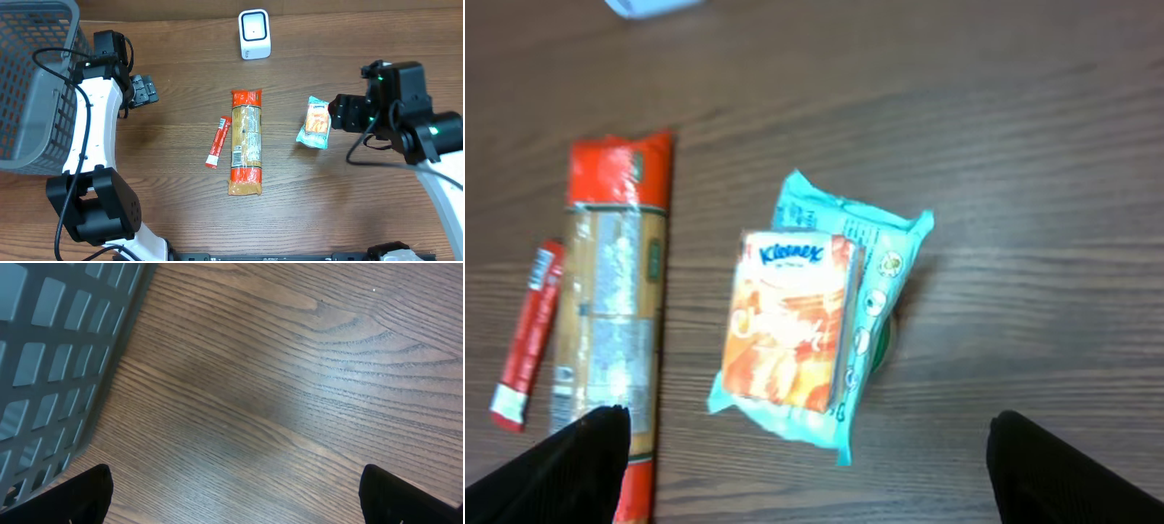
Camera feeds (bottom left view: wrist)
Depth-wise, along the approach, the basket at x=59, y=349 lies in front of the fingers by 8 cm.
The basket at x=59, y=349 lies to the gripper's left.
